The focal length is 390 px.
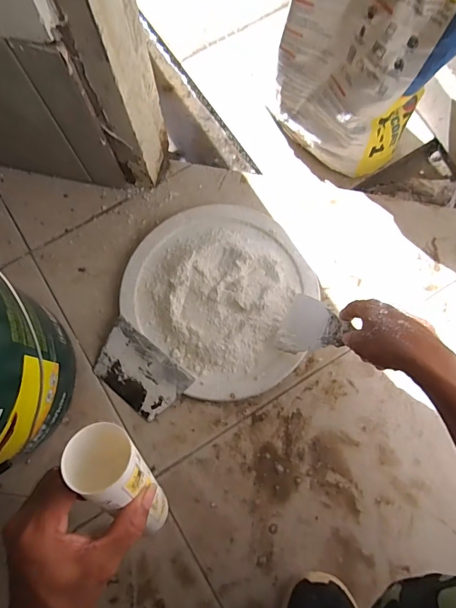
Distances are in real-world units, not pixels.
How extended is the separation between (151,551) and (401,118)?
0.749 metres

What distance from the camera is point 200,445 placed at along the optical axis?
1.887ft

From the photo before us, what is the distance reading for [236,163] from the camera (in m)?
0.767

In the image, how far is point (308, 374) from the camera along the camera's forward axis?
1.970ft

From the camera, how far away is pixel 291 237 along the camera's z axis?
660 mm

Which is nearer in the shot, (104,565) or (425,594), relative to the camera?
(425,594)

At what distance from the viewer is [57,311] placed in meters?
0.618

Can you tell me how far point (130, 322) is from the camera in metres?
0.601

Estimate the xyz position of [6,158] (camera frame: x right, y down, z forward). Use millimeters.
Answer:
(-369, -242, 656)

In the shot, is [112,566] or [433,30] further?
[433,30]

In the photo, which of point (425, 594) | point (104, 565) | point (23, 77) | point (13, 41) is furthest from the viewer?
point (23, 77)

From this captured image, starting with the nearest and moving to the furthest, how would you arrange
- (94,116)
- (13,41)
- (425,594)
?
(425,594) → (13,41) → (94,116)

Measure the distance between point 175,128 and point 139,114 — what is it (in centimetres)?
29.2

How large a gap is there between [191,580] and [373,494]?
0.922 feet

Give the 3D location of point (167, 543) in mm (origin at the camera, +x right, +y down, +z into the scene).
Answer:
(-84, 332, 545)

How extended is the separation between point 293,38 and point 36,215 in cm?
48.9

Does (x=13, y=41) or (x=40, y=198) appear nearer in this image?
(x=13, y=41)

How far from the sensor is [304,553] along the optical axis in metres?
0.544

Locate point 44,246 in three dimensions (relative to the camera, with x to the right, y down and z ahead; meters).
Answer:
(-0.304, -0.094, 0.650)

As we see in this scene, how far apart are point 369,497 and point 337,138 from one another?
0.553m

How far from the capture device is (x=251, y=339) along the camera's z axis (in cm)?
58.4

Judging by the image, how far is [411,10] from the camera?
0.468 metres

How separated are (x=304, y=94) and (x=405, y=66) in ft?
0.573
